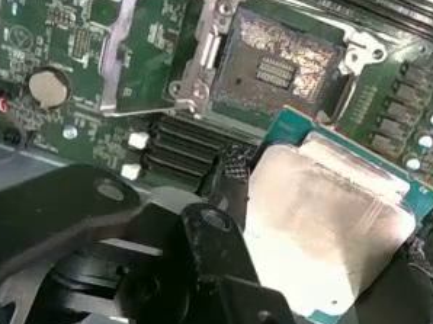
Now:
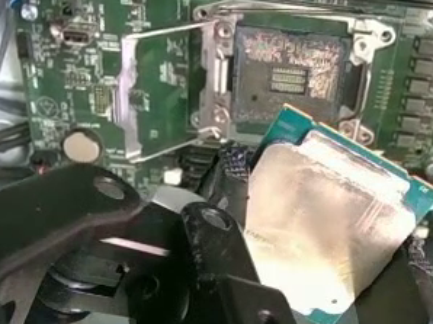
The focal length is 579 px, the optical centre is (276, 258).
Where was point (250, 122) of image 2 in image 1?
[228, 104]
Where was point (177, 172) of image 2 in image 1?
[144, 136]
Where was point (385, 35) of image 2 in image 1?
[377, 53]
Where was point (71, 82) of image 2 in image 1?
[54, 18]
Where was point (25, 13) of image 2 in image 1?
out of view
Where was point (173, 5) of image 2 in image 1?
out of view
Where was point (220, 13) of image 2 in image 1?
out of view
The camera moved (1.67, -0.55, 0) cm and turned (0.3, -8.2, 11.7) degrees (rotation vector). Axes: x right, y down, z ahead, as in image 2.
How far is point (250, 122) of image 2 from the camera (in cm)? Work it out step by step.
Match in image 1: (228, 104)
Lens distortion: small
Without the rotation = (228, 104) rotated by (-0.3, 8.2, -11.7) degrees = (281, 112)
Parallax in x = 281 − 250 = 31 px
Pixels from centre = 281 − 276 = 5 px
Depth = (focal length × move right − pixels from centre × move ahead) / parallax = (579 × 1.67 − 5 × 0) / 31 = (966.93 − 0) / 31 = 966.93 / 31 = 31.2 cm
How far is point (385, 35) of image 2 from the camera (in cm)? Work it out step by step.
Match in image 1: (377, 53)
Lens distortion: small
Without the rotation = (377, 53) rotated by (-0.3, 8.2, -11.7) degrees = (419, 25)
Parallax in x = 419 − 385 = 34 px
Pixels from centre = 419 − 276 = 143 px
Depth = (focal length × move right − pixels from centre × move ahead) / parallax = (579 × 1.67 − 143 × 0) / 34 = (966.93 − 0) / 34 = 966.93 / 34 = 28.4 cm
